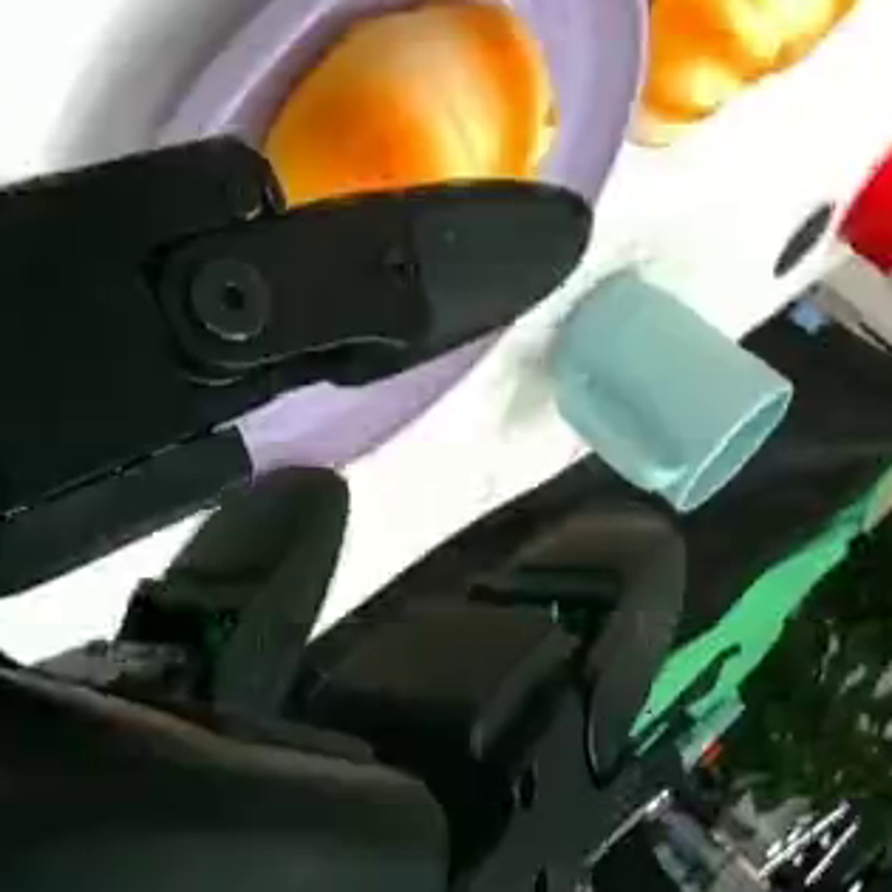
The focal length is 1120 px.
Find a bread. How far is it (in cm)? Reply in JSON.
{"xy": [406, 100], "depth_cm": 26.0}
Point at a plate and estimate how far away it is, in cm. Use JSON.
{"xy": [593, 9], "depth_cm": 32.0}
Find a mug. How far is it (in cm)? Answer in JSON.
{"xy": [666, 389], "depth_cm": 49.4}
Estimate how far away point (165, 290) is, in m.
0.082
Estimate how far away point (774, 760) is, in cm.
437.9
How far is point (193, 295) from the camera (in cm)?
8.3
